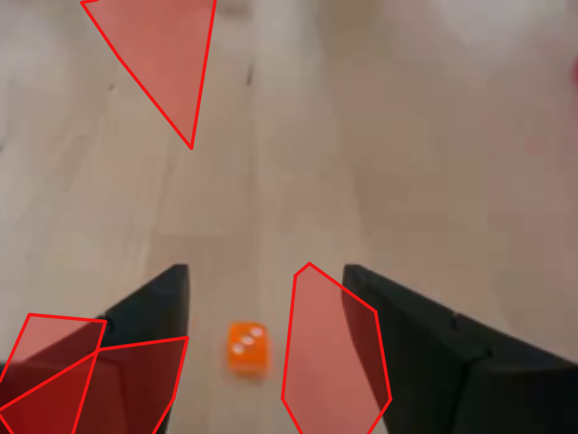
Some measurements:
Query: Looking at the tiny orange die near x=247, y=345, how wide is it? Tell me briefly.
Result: Roughly 1.5 cm.
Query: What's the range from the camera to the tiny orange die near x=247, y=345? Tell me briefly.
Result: Estimated at 13.9 cm.
